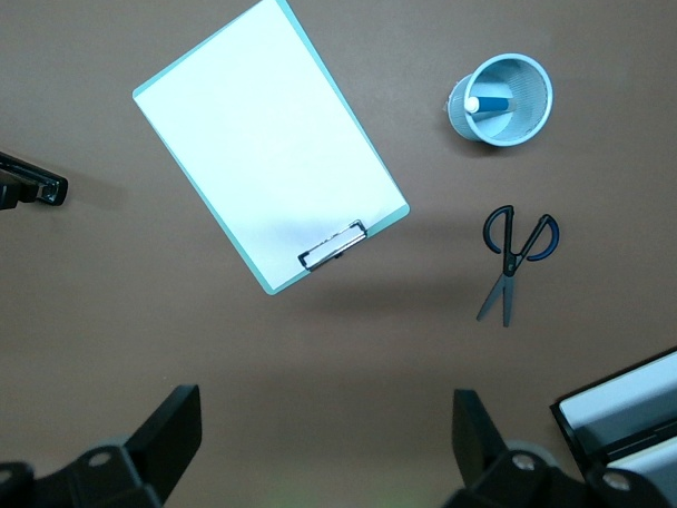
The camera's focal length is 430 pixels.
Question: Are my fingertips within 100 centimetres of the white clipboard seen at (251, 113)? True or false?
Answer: True.

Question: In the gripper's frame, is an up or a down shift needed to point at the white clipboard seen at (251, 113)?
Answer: Up.

